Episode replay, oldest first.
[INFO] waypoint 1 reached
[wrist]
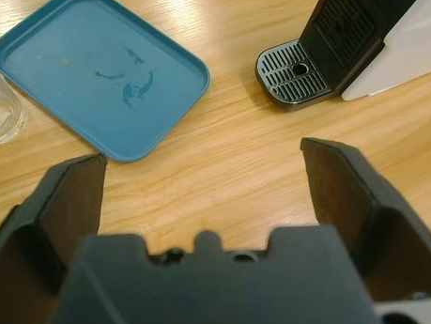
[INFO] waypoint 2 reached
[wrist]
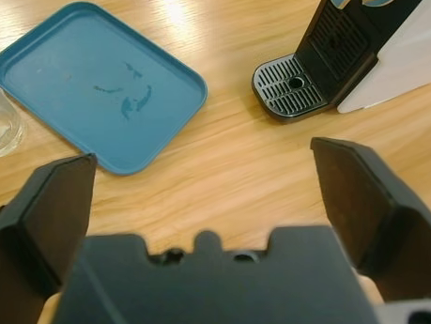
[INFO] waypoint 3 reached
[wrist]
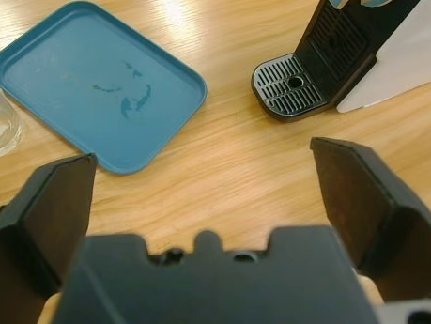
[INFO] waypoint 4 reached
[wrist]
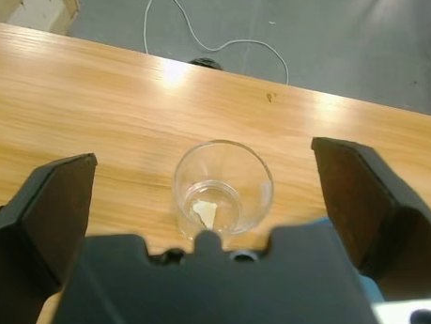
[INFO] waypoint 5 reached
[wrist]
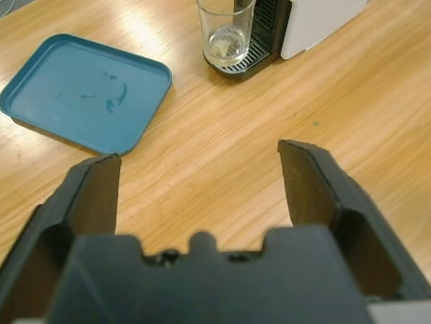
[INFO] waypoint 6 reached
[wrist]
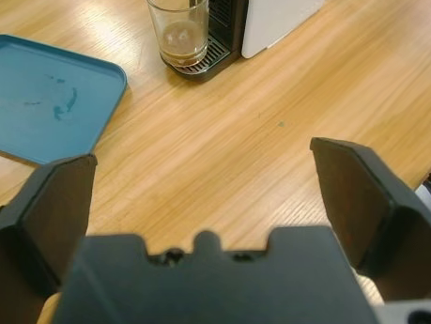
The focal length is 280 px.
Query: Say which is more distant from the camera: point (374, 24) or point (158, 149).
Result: Point (374, 24).
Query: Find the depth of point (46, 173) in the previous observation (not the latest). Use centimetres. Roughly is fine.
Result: 37 cm.
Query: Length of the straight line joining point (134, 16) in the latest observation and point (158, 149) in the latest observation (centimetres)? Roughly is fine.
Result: 24 cm.
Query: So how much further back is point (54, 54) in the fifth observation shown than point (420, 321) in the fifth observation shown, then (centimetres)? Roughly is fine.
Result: 41 cm.
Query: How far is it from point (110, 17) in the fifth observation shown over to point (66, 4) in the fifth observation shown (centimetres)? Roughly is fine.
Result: 10 cm.
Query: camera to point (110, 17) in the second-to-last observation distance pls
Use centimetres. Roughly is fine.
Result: 49 cm.
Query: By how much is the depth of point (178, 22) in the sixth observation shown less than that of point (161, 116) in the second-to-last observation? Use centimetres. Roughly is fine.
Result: 9 cm.
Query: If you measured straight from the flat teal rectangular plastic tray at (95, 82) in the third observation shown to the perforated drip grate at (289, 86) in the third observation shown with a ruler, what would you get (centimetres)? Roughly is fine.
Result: 24 cm.
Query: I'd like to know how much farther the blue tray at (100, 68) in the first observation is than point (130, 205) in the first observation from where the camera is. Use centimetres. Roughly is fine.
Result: 5 cm.
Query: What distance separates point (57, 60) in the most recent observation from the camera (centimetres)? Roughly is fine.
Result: 40 cm.
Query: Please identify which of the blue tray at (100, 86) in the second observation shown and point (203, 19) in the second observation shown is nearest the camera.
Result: The blue tray at (100, 86) in the second observation shown.
